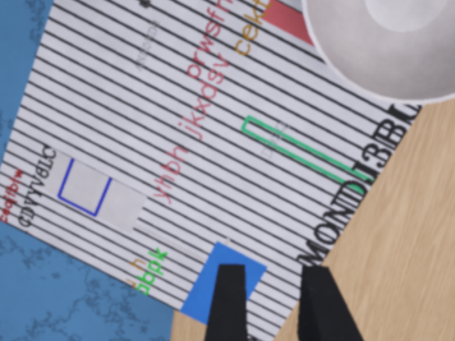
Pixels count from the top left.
**Robot, is the bowl @ (425, 16) under 10 centimetres from your finger tips?**
No

